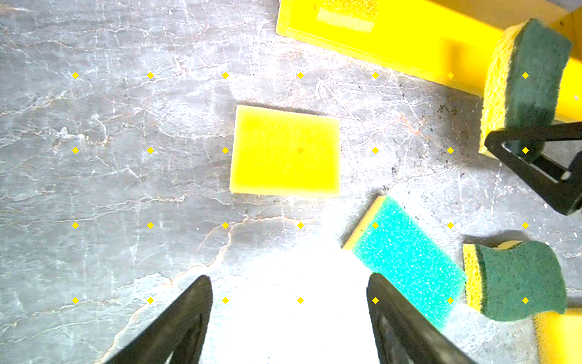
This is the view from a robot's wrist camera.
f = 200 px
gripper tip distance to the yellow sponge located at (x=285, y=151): 0.112 meters
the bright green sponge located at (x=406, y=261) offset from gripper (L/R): 0.117 meters right
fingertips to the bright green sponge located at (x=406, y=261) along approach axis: 0.079 meters
